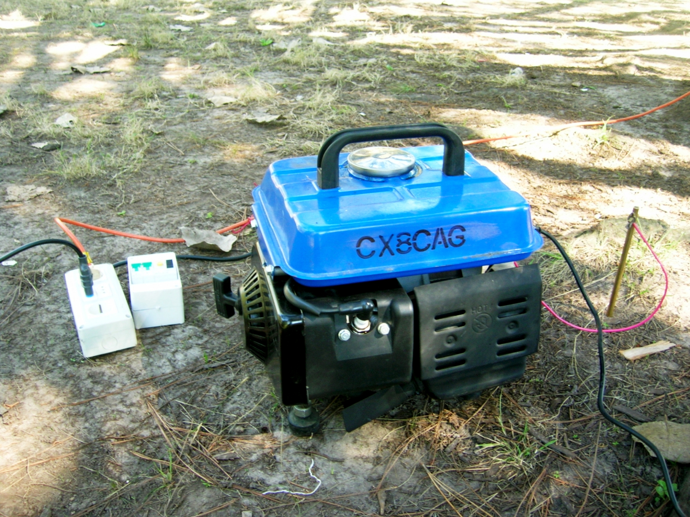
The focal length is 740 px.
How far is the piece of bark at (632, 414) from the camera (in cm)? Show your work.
Edge pixels: (615, 404), (649, 421)
Real size ≈ 5.1 cm
Size in pixels = √((649 − 615)² + (421 − 404)²) = 38 px
Depth = focal length × real size / size in pixels = 740 × 5.1 / 38 = 99.3 cm
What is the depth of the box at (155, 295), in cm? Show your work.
Edge pixels: (150, 254), (159, 326)
Real size ≈ 11.9 cm
Size in pixels = √((159 − 150)² + (326 − 254)²) = 73 px
Depth = focal length × real size / size in pixels = 740 × 11.9 / 73 = 120.6 cm
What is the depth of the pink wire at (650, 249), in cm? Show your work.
Edge pixels: (559, 321), (652, 247)
Real size ≈ 18.6 cm
Size in pixels = √((652 − 559)² + (321 − 247)²) = 119 px
Depth = focal length × real size / size in pixels = 740 × 18.6 / 119 = 115.7 cm
